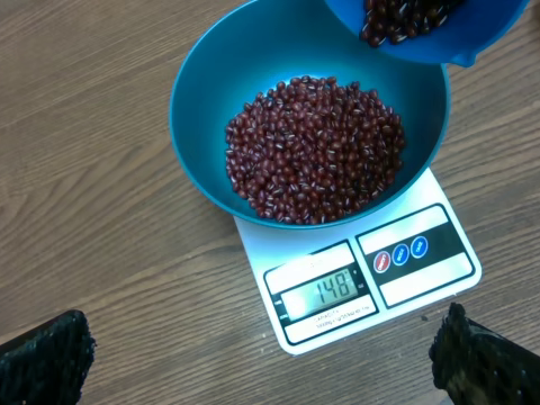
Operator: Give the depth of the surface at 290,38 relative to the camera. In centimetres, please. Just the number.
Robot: 27.5
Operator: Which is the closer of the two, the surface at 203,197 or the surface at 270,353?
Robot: surface at 270,353
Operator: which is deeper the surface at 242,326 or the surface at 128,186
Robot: surface at 128,186
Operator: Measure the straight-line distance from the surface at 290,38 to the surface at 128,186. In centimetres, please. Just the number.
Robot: 19.1
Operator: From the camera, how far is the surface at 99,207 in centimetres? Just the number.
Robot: 33.4
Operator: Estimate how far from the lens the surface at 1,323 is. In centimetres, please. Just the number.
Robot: 31.1
